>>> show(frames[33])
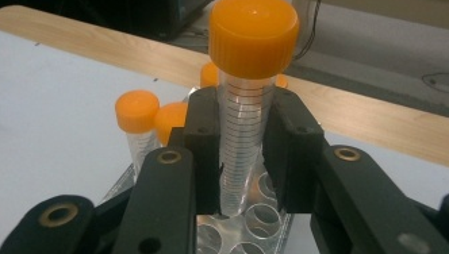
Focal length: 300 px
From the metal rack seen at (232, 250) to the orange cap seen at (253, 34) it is 11.8 cm.
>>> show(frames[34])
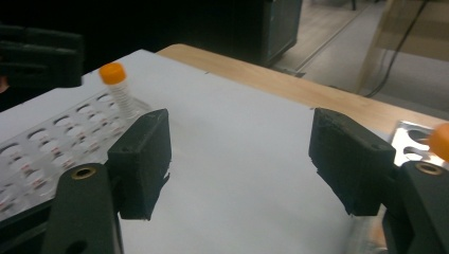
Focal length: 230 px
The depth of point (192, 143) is 29.6 cm.
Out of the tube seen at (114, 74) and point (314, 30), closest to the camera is the tube seen at (114, 74).
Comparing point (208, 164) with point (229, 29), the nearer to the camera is point (208, 164).
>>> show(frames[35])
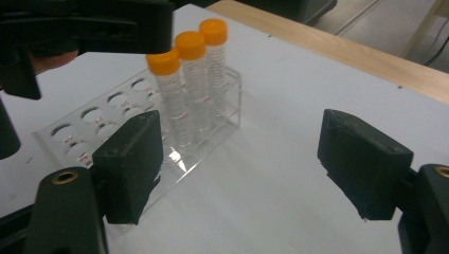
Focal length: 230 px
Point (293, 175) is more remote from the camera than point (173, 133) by 3.6 cm.
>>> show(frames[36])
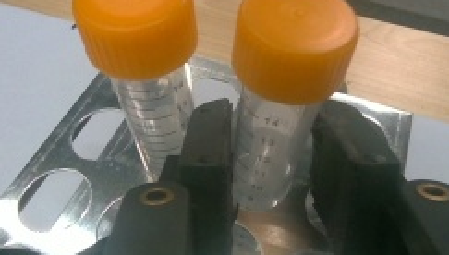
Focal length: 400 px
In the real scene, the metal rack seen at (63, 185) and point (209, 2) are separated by 18.3 cm, point to point.
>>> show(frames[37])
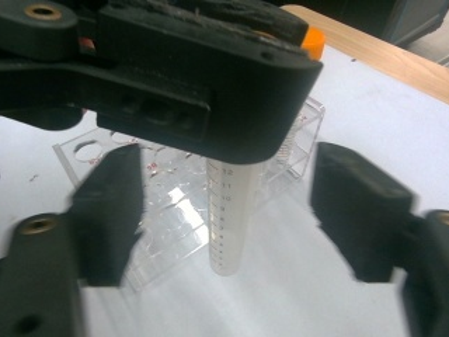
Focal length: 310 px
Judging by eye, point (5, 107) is 4.0 cm from the camera.
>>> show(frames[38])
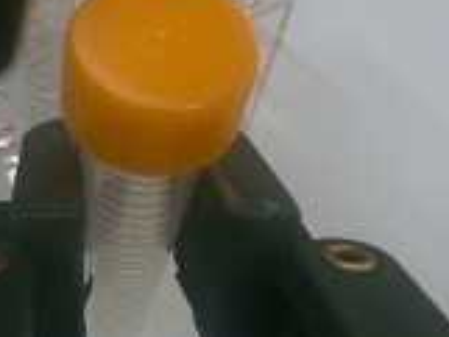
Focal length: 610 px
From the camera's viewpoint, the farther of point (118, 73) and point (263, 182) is point (263, 182).
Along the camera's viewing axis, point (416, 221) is 25.7 cm out.
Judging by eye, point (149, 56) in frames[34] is 49.2 cm from the camera.
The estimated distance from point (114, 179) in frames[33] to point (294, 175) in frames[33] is 21.6 cm.
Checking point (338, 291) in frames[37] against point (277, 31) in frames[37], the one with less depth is point (277, 31) in frames[37].
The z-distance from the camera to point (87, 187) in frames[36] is 11.1 cm.
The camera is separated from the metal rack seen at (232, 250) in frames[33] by 14.7 cm.
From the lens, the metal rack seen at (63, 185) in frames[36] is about 19.4 cm away.
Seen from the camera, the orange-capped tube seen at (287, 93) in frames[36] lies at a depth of 6.0 cm.
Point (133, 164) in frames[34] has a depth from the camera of 6.8 cm.
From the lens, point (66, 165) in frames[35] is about 15.5 cm away.
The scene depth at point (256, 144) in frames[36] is 7.8 cm.
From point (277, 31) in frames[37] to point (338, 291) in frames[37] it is 18.0 cm.
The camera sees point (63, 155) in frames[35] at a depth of 16.1 cm.
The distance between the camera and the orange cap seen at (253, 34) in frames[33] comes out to 6.0 cm.
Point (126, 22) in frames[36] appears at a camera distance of 6.6 cm.
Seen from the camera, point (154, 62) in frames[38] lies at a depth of 6.1 cm.
